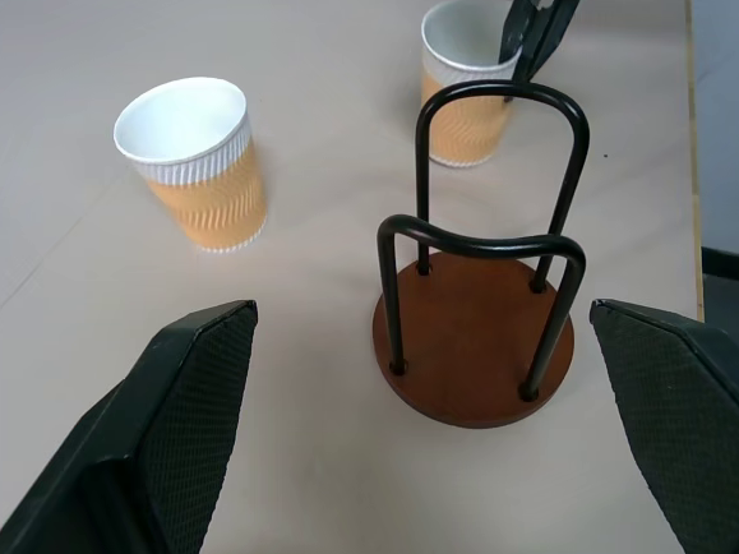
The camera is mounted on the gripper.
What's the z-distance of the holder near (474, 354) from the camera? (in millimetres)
It's roughly 257 mm from the lens.
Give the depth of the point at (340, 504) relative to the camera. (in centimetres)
It's roughly 23 cm from the lens.
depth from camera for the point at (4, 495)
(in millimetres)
Somewhere near 249 mm.
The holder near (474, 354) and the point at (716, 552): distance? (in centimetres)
Best guess: 19 cm.
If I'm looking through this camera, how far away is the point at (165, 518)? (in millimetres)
Maybe 64 mm.
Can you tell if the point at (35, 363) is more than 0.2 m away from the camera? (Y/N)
Y.
